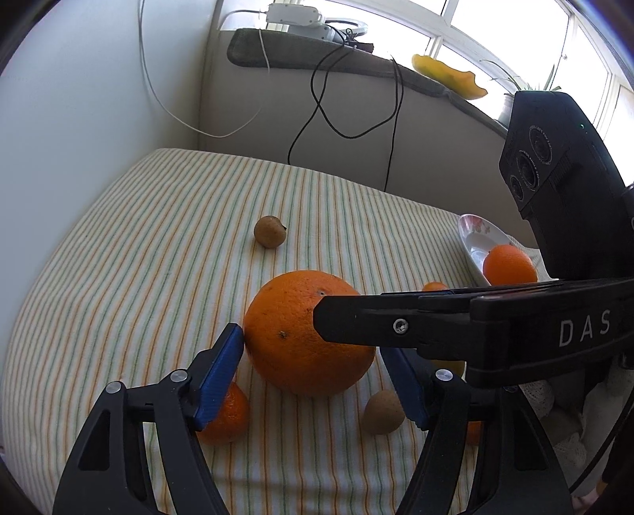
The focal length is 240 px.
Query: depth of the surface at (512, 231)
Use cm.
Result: approximately 58.2 centimetres
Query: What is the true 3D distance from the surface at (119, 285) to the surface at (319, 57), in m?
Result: approximately 0.444 metres
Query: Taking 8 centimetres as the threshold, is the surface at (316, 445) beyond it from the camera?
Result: yep
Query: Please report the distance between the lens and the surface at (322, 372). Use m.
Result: approximately 0.098 metres
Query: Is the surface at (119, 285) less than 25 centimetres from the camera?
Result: yep
